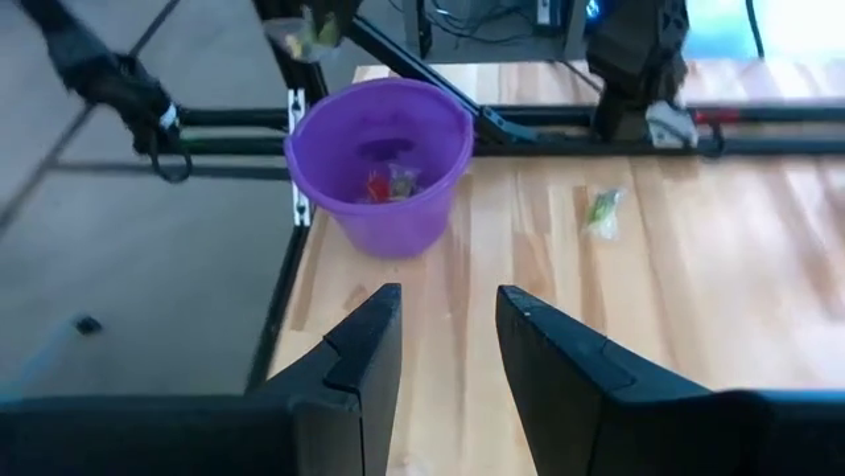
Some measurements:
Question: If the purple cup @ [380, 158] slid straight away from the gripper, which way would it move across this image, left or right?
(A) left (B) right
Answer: (A)

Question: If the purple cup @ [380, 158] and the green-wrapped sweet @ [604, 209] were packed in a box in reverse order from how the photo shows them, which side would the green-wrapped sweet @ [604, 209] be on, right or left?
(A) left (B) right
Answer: (A)

